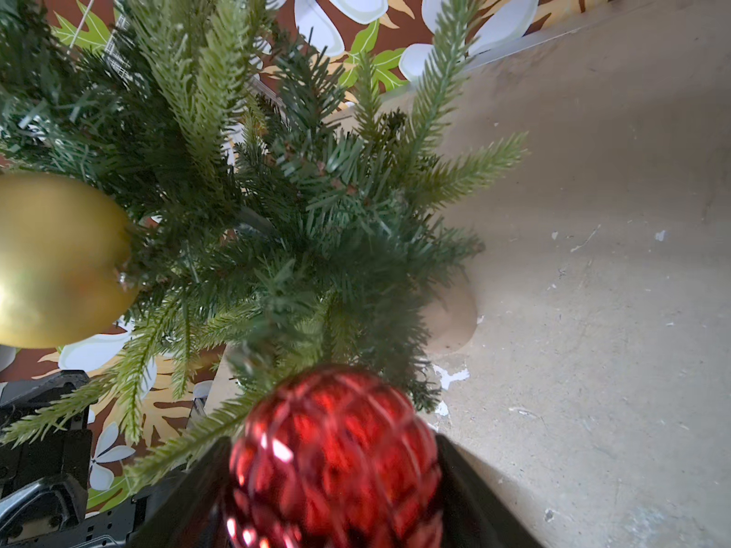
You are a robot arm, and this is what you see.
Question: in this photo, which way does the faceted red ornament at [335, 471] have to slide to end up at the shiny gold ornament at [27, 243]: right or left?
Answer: left

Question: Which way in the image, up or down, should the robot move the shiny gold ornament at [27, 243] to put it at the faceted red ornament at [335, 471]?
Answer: down

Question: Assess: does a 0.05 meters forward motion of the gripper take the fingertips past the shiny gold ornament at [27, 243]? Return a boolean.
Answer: true

